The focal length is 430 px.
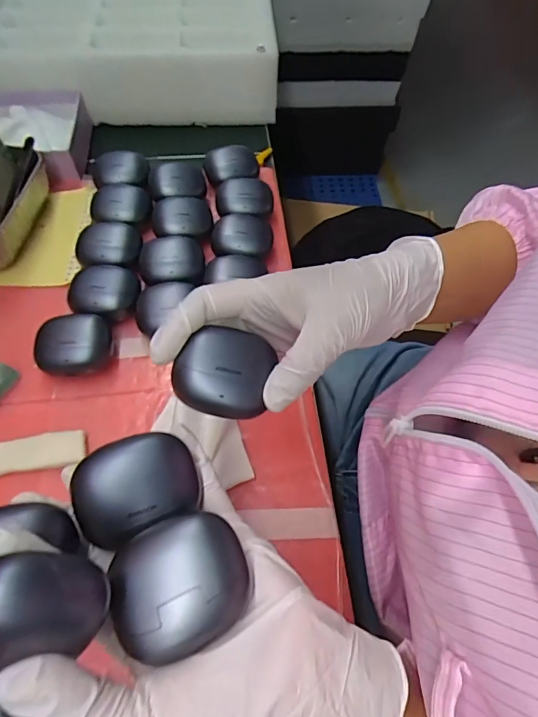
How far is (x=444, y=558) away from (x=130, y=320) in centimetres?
29.4

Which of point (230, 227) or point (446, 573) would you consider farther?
point (230, 227)

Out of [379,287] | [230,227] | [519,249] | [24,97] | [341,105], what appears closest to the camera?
[379,287]

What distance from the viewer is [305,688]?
16.5 centimetres

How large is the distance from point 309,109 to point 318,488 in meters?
1.35

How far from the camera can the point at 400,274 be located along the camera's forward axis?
0.25 metres

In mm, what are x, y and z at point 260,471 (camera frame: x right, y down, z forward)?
(-6, 81, 308)

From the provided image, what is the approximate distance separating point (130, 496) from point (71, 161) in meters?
0.39

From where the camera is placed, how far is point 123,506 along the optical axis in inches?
7.70

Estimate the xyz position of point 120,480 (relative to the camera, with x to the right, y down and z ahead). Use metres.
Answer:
(-0.068, 0.056, 0.197)

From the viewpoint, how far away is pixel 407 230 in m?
0.67

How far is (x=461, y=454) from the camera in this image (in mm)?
168

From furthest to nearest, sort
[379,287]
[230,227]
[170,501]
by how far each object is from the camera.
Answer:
1. [230,227]
2. [379,287]
3. [170,501]

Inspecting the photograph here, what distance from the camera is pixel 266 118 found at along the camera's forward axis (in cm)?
52.6

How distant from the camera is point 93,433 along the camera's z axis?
32.1 centimetres

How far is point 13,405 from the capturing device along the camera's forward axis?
1.085ft

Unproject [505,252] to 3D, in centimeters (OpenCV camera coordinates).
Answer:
(15.9, -7.2, 28.6)

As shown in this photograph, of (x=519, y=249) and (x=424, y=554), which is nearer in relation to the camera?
(x=424, y=554)

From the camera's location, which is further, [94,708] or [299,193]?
[299,193]

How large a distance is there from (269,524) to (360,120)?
146.5cm

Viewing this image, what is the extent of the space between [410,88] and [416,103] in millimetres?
122

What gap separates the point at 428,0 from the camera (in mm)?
1096

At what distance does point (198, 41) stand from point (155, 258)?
0.29 metres
